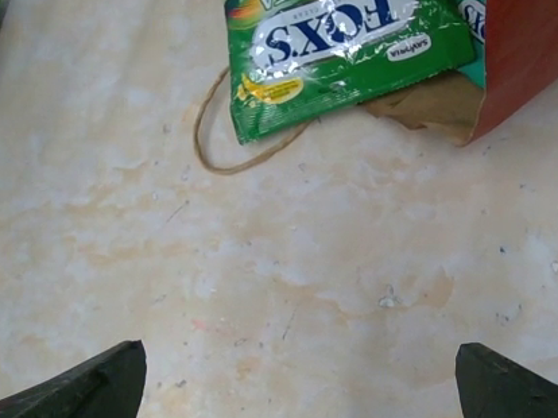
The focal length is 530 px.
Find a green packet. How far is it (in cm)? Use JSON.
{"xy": [333, 30], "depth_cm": 29.1}
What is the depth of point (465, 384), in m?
0.143
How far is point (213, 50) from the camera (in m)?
0.350
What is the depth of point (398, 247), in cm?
28.2
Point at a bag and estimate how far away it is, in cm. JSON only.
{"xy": [554, 3], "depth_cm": 18.1}
